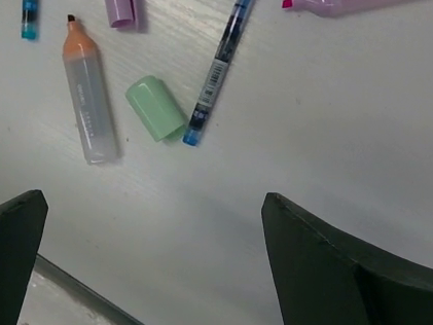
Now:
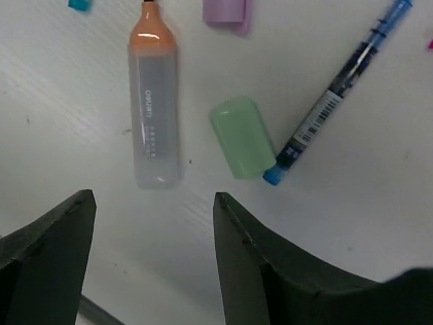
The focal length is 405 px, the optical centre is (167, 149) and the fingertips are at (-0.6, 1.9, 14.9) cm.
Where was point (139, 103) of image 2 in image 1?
[75, 95]
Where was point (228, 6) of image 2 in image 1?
[118, 9]
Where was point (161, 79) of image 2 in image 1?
[88, 75]
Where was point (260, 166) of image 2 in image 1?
[170, 126]
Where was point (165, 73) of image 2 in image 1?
[90, 70]
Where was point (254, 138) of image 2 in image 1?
[161, 105]
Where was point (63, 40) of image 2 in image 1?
[23, 63]
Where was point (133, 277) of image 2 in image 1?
[103, 250]
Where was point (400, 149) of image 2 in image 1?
[290, 96]
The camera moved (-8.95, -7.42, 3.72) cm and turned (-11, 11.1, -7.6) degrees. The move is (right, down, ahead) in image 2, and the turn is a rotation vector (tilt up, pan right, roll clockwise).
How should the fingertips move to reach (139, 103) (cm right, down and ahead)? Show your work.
Same point in image 1: (75, 95)
Lens distortion: small
Corrected for the turn = (75, 95) rotated by (11, -11.1, 7.6) degrees = (-5, -13)
Parallax in x = -5 − 139 = -144 px
Pixels from centre = -5 − 167 = -172 px
Depth = (focal length × move right − pixels from centre × move ahead) / parallax = (405 × (-8.95) − (-172) × 3.72) / (-144) = (-3624.75 − (-639.84)) / (-144) = -2984.91 / (-144) = 20.7 cm
Right of the camera = (x − centre x) × depth / focal length = (139 − 167) × 20.7 / 405 = -1.4 cm
Down from the camera = (y − centre y) × depth / focal length = (103 − 149) × 20.7 / 405 = -2.4 cm
From the fingertips = (right, down, depth) − fingertips = (-1.4, -2.4, 20.7) − (-0.6, 1.9, 14.9) = (-0.8, -4.3, 5.8) cm
If I closed now, would that point be between the fingertips? no
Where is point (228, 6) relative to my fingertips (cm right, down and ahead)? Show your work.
Same point in image 1: (118, 9)
Lens distortion: small
Corrected for the turn = (118, 9) rotated by (11, -11.1, 7.6) degrees = (54, -106)
Parallax in x = 54 − 228 = -174 px
Pixels from centre = 54 − 167 = -113 px
Depth = (focal length × move right − pixels from centre × move ahead) / parallax = (405 × (-8.95) − (-113) × 3.72) / (-174) = (-3624.75 − (-420.36)) / (-174) = -3204.39 / (-174) = 18.4 cm
Right of the camera = (x − centre x) × depth / focal length = (228 − 167) × 18.4 / 405 = 2.8 cm
Down from the camera = (y − centre y) × depth / focal length = (6 − 149) × 18.4 / 405 = -6.5 cm
From the fingertips = (right, down, depth) − fingertips = (2.8, -6.5, 18.4) − (-0.6, 1.9, 14.9) = (3.4, -8.4, 3.5) cm
If I closed now, would that point be between the fingertips? no
